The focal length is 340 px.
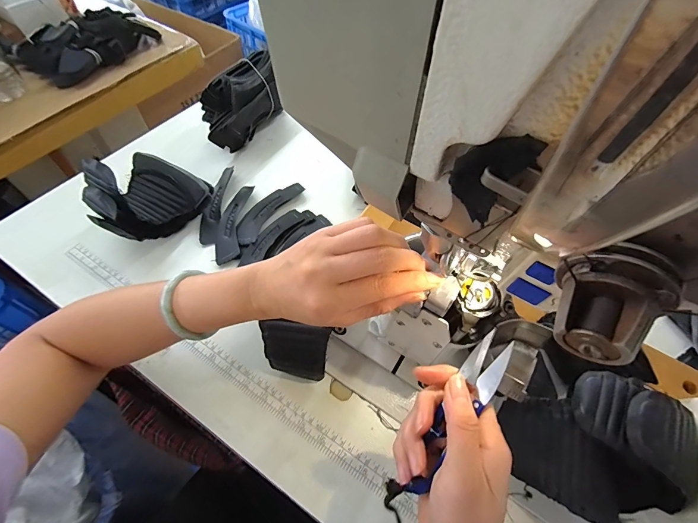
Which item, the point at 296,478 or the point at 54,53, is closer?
the point at 296,478

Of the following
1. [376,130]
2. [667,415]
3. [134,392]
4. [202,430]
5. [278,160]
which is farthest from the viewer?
[278,160]

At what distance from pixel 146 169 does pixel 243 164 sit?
13.7 cm

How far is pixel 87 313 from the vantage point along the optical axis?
0.29m

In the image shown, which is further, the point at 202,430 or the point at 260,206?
the point at 260,206

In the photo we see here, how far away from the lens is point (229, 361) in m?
0.38

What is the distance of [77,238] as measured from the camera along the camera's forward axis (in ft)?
1.49

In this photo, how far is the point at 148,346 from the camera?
0.31 m

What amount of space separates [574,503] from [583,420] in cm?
6.5

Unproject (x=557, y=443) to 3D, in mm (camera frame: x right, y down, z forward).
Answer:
(179, 157, 293)

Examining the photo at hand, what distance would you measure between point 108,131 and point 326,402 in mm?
727

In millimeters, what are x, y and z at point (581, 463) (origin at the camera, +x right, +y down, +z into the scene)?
(193, 168, 283)

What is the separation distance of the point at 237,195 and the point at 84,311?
0.26 meters

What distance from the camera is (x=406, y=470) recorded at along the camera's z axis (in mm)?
225

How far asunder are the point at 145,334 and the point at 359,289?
218 millimetres

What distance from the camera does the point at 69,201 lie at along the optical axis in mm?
476

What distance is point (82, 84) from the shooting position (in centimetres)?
58.4

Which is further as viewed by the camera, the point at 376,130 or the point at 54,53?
the point at 54,53

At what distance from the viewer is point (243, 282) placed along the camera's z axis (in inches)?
10.42

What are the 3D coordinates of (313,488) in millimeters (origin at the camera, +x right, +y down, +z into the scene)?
(-34, 218, 326)

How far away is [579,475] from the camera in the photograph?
0.922 ft

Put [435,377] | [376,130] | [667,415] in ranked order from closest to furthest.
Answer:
[376,130]
[435,377]
[667,415]

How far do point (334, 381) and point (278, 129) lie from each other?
0.43 metres
